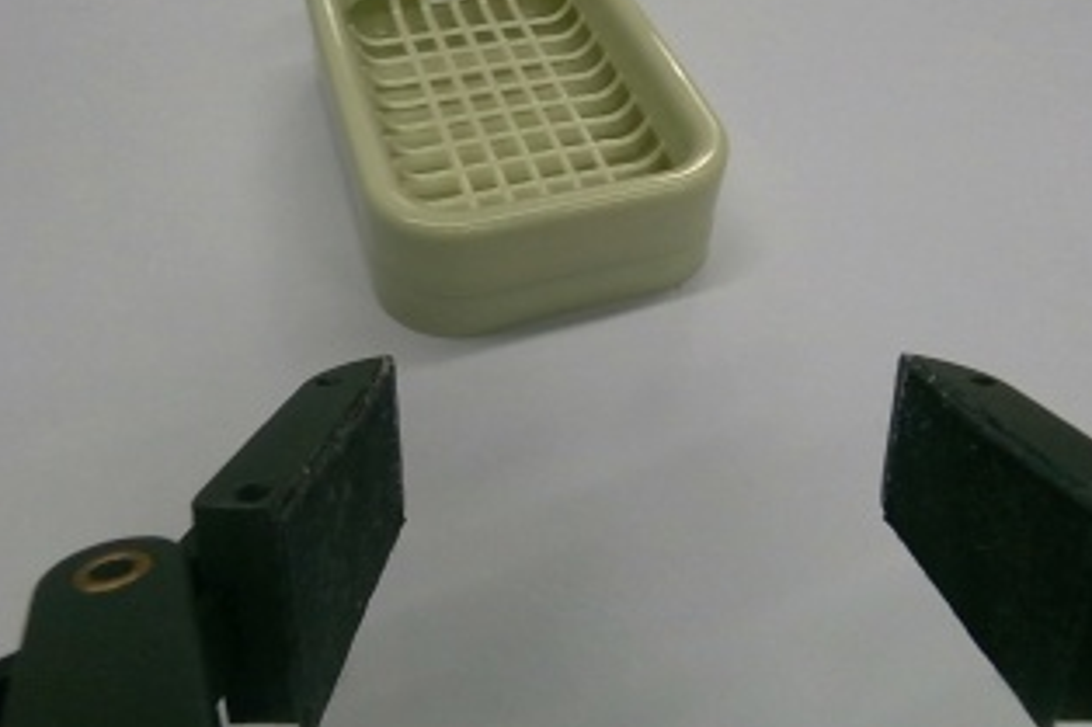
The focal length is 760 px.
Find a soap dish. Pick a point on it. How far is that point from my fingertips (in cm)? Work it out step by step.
Where the fingertips would meet: pixel (631, 412), depth: about 11.4 cm
Soap dish: pixel (533, 130), depth: about 19.4 cm
Ahead = object depth - fingertip depth = 19.4 - 11.4 = 8.0 cm
Right of the fingertips: about -1.8 cm
Down from the fingertips: about -6.7 cm
Straight-line distance = sqrt(ahead^2 + right^2 + down^2) = sqrt(8.0^2 + (-1.8)^2 + (-6.7)^2) = 10.6 cm
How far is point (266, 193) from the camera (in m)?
0.20
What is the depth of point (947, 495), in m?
0.09
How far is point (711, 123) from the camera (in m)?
0.18
